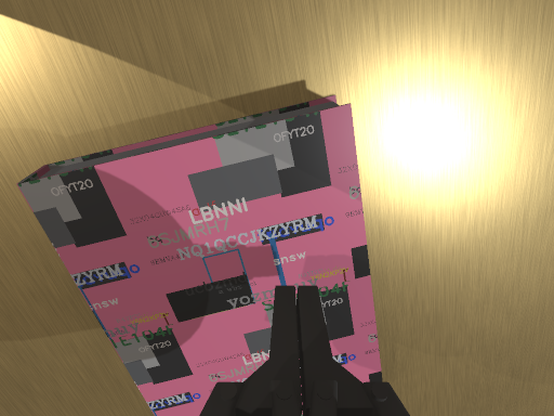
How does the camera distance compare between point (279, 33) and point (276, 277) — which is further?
point (276, 277)

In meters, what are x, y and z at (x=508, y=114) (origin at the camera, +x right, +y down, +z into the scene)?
(0.100, -0.041, 0.153)

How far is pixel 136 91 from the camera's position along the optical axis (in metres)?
0.132

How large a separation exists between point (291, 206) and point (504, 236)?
0.121 meters

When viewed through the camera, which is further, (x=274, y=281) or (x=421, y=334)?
(x=421, y=334)

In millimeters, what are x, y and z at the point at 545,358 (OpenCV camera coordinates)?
(174, 97, 228)

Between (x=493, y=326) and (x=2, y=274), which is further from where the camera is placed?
(x=493, y=326)

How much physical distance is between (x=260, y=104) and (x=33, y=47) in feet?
0.266

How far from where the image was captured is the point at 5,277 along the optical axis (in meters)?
0.159

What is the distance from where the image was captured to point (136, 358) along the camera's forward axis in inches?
6.33

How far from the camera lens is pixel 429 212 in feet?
0.557

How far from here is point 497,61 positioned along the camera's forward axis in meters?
0.142

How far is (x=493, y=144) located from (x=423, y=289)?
0.268ft

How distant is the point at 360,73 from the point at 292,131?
0.040m

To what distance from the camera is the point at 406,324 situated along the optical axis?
0.201 meters

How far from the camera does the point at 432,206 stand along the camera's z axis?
0.168m

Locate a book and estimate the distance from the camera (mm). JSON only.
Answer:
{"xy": [215, 245], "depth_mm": 140}

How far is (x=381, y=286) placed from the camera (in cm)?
18.6
